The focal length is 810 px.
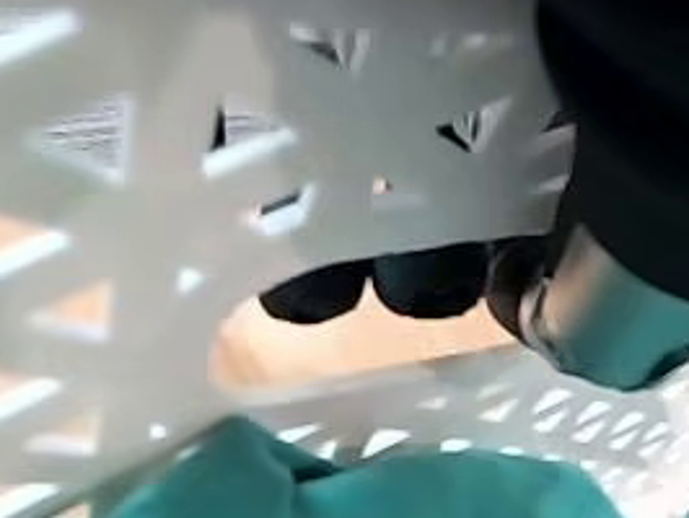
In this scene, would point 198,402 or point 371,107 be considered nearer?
point 371,107

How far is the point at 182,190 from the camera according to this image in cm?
7.2

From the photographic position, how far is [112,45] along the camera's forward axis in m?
0.061

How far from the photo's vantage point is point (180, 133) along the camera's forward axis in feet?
0.223

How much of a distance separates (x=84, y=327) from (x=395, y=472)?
0.057 metres

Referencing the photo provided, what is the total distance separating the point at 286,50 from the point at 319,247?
0.023 metres

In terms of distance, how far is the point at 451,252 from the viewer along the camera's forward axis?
97 millimetres

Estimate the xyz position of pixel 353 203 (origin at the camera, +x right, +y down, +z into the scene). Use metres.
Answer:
(0.001, -0.006, 0.082)

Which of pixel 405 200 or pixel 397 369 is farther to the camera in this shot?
pixel 397 369

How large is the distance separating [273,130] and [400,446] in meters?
0.073

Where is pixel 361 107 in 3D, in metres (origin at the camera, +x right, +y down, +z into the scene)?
(0.002, -0.014, 0.074)

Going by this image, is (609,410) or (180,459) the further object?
(609,410)

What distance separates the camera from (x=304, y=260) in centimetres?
8.4

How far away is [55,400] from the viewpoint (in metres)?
0.084

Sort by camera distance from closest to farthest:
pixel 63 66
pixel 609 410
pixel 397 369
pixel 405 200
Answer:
pixel 63 66 < pixel 405 200 < pixel 397 369 < pixel 609 410

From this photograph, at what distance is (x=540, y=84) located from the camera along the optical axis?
81mm

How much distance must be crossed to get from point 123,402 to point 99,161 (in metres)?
0.032

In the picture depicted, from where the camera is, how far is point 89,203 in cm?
6.9

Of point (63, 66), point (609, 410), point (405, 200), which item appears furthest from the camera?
point (609, 410)

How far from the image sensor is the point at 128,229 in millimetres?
72

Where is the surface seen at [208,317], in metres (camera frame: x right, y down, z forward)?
(-0.014, 0.006, 0.085)
